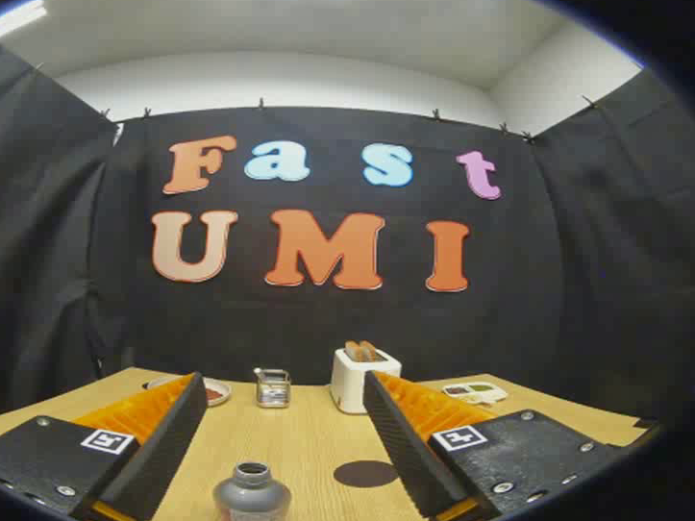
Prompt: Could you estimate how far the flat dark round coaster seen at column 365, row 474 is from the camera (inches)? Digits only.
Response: 16.6

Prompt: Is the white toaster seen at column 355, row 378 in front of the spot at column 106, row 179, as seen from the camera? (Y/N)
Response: Y.

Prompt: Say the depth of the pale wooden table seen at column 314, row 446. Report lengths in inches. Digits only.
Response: 21.1

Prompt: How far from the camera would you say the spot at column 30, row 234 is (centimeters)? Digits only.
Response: 65.4

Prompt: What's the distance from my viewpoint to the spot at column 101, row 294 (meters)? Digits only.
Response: 0.913

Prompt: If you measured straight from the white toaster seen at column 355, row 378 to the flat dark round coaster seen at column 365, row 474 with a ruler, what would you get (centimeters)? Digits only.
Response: 29.4

